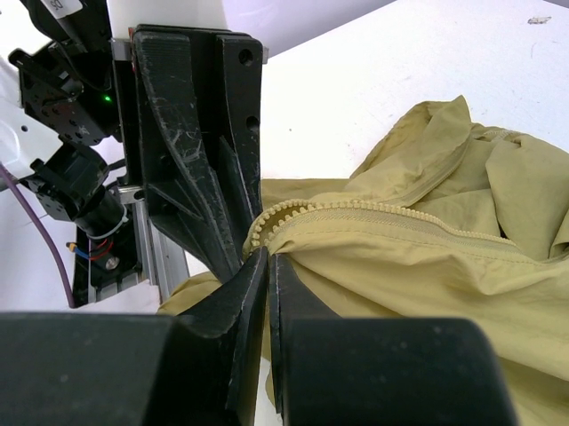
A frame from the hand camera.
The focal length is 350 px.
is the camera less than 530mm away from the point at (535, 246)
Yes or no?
Yes
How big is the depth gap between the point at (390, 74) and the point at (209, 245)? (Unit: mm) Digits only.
410
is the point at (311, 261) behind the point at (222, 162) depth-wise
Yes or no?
No
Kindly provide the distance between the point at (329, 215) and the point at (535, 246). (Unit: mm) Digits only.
204
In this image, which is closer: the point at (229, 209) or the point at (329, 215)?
point at (329, 215)
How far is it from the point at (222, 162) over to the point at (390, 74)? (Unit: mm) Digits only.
489
